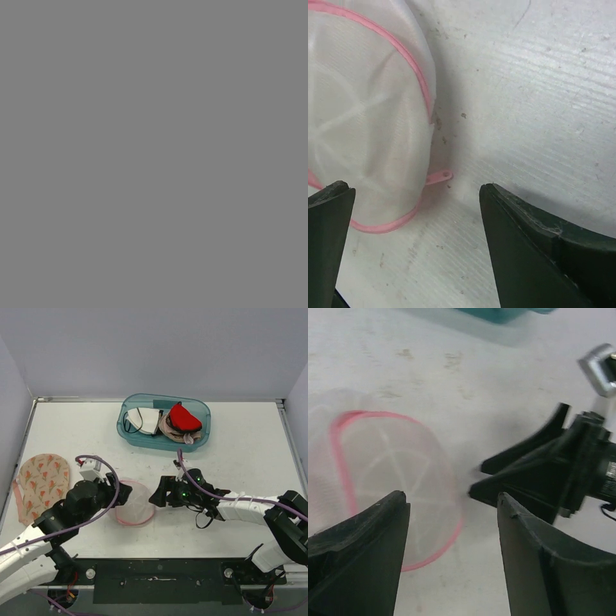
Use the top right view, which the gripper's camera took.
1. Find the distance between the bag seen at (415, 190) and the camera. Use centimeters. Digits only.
17.8
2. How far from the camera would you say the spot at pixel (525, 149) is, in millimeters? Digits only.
170
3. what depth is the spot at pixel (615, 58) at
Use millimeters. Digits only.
145
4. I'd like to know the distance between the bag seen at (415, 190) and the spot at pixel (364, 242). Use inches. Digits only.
4.3
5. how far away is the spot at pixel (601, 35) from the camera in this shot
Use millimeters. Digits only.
147
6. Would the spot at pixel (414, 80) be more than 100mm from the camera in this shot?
yes
